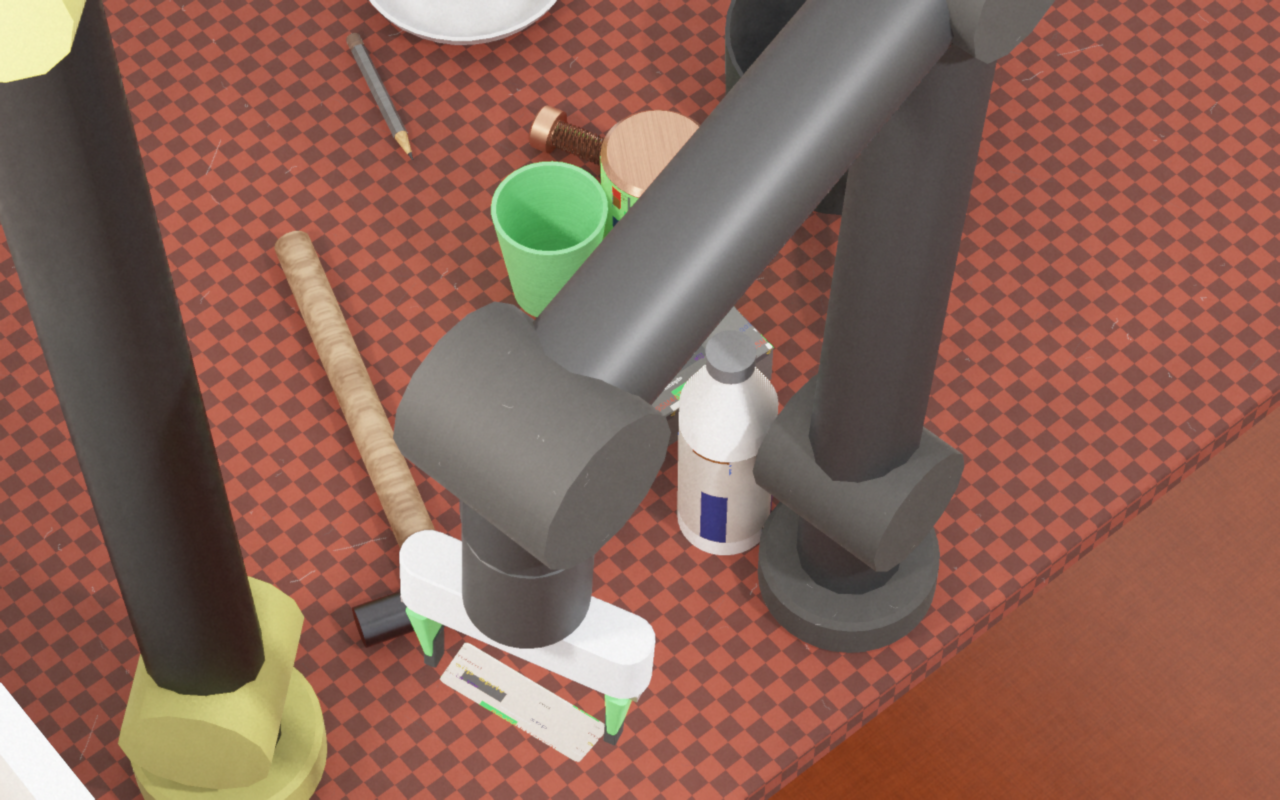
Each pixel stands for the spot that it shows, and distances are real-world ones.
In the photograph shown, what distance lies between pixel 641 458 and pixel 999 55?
0.887ft

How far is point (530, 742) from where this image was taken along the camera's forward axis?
6.067ft

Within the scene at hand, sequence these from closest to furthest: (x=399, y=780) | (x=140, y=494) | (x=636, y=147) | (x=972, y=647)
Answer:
(x=140, y=494) → (x=399, y=780) → (x=636, y=147) → (x=972, y=647)

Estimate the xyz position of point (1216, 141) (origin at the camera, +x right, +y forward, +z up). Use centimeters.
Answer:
(39.9, 210.4, 17.9)

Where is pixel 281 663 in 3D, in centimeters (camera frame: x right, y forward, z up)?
(-20.6, 175.1, -15.2)

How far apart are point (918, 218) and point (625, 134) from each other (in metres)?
0.435

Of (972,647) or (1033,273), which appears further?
(972,647)

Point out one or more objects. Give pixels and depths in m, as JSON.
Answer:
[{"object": "card", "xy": [522, 702], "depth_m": 1.588}, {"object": "hammer", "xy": [360, 420], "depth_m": 1.949}]

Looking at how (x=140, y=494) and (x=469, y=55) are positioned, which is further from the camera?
(x=469, y=55)

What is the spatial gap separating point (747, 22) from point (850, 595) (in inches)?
17.60

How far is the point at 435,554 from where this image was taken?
1.509 metres

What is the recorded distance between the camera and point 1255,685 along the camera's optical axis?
2781 mm

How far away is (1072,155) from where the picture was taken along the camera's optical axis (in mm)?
2097

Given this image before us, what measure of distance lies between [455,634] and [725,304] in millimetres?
558

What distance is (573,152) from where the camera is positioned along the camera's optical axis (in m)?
2.080

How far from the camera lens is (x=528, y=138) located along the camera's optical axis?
2086 mm

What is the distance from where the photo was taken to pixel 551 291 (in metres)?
1.986

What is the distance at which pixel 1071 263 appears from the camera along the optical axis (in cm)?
204.7
